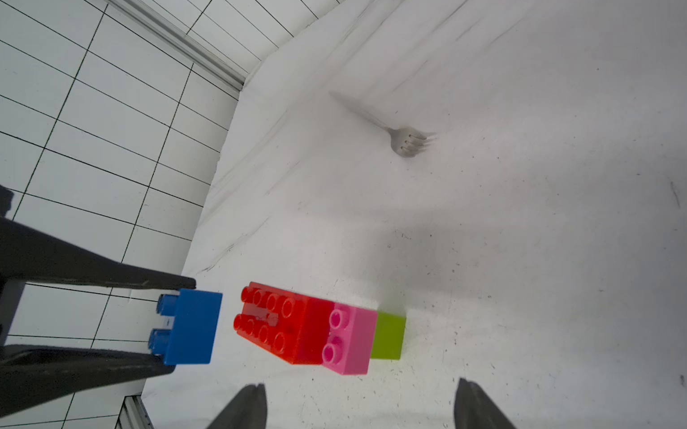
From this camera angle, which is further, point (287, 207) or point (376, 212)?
point (287, 207)

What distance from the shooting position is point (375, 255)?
0.282 m

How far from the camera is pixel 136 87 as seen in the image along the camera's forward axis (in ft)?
2.182

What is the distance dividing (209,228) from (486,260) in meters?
0.545

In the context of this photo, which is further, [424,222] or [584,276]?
[424,222]

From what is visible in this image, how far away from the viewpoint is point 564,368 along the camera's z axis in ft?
0.516

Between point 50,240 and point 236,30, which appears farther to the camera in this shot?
point 236,30

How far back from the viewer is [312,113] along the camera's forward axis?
0.459 meters

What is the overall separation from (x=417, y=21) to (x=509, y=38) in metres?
0.129

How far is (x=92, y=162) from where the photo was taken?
2.006ft

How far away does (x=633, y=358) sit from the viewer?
0.139 m

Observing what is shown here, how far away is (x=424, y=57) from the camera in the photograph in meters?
0.320

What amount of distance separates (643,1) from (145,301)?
84.6 cm

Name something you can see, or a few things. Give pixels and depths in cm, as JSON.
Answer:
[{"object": "pink brick", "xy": [349, 339], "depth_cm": 15.2}, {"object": "red brick", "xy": [286, 323], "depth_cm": 15.8}, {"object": "lime green brick", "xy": [388, 336], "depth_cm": 22.4}]

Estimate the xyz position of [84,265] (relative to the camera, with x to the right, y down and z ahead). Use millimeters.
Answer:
(-110, 21, 133)

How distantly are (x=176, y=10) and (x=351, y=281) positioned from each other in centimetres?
65.8

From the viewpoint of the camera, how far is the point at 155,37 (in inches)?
27.23

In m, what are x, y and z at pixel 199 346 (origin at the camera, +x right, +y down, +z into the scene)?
(-0.070, 0.060, 0.147)
